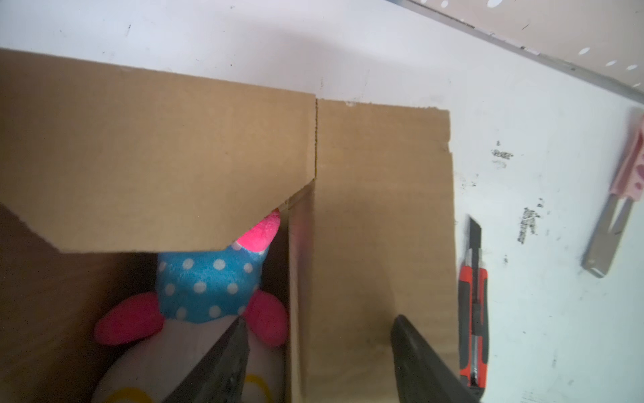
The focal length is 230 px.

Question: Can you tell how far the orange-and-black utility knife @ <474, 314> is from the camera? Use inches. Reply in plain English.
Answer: Close to 10.2 in.

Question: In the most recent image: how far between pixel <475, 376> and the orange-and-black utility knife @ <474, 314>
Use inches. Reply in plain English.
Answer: I'd say 2.5 in.

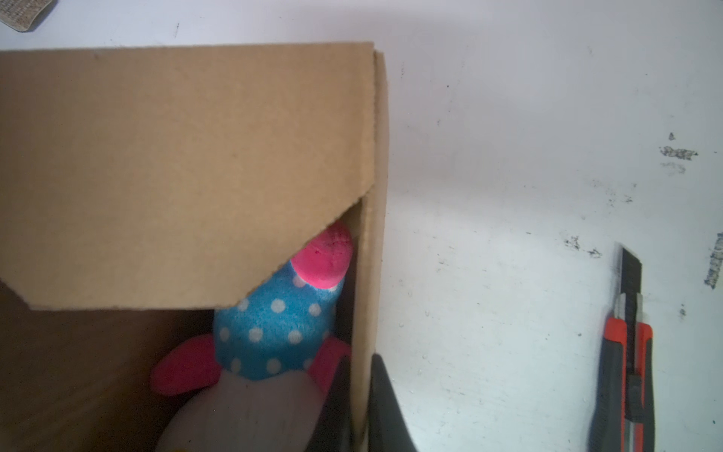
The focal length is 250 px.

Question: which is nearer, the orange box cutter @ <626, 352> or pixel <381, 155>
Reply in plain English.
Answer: The closer one is pixel <381, 155>.

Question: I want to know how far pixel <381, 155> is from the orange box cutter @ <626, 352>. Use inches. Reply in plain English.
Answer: Around 10.7 in.

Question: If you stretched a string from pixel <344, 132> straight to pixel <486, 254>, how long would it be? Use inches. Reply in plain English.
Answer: Just about 7.9 in.

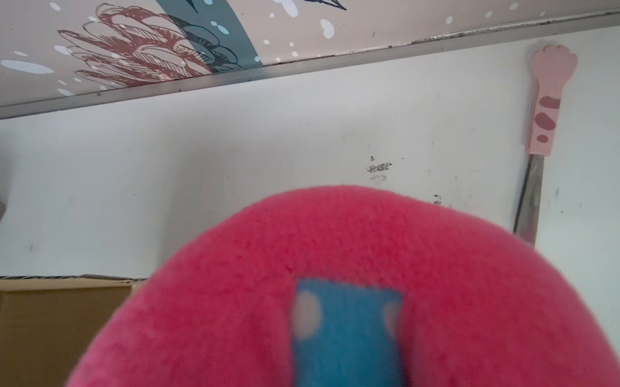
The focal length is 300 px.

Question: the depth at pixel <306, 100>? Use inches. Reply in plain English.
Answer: Pixel <306, 100> sits about 16.8 in away.

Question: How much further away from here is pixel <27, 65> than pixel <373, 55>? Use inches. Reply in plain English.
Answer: Looks like 3.9 in.

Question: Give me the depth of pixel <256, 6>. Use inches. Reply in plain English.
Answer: Roughly 15.6 in from the viewpoint.

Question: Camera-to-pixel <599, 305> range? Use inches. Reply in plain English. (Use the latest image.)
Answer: It's roughly 10.8 in from the lens.

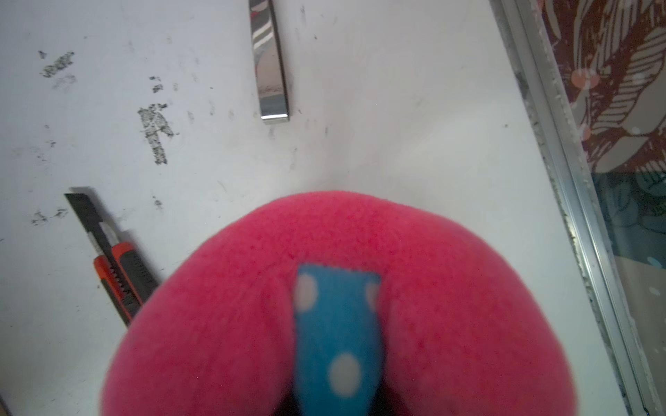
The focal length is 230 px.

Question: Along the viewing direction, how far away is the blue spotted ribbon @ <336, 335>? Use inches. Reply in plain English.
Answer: Looks like 2.2 in.

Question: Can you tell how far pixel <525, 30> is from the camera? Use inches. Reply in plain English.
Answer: 9.0 in from the camera.

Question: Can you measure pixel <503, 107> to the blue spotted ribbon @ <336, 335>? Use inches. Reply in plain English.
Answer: It comes to 8.5 in.

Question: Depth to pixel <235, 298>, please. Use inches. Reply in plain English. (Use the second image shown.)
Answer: Pixel <235, 298> sits about 2.5 in away.

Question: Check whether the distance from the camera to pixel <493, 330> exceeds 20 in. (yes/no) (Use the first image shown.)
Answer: no

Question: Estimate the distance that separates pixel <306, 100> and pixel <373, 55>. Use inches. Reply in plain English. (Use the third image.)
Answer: They're about 4.4 in apart.

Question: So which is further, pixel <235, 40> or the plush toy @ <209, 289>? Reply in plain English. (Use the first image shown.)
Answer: Farther: pixel <235, 40>

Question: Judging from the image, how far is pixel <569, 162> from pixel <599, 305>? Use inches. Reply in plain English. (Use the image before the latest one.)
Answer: Roughly 5.8 in in a straight line.

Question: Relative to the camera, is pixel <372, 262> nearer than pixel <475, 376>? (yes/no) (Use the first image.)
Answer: yes

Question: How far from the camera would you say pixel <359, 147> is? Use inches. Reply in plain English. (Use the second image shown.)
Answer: I'd estimate 2.6 in.

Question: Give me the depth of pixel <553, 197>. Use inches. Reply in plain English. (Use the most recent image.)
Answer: 7.6 in from the camera.

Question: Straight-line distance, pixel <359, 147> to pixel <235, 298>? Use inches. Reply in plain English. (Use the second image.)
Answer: Somewhere around 1.9 in.

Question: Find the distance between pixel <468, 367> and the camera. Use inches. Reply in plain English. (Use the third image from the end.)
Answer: Roughly 8.6 in from the viewpoint.

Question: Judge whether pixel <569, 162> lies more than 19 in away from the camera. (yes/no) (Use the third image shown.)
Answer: no

